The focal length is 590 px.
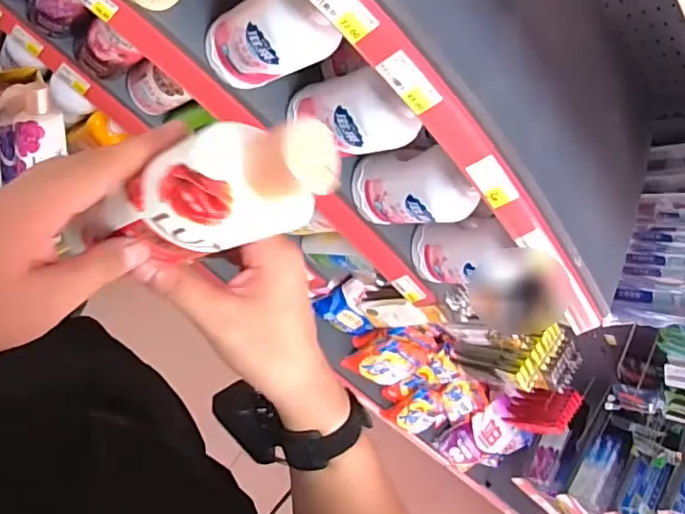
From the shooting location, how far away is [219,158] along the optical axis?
0.790 ft

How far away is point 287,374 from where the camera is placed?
0.354 meters

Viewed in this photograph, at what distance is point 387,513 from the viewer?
40.7 cm

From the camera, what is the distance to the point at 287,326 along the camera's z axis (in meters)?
0.347

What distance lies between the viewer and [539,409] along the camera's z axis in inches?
65.25

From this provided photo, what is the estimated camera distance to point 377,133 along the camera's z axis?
66.3 centimetres

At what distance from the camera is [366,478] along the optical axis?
15.66 inches
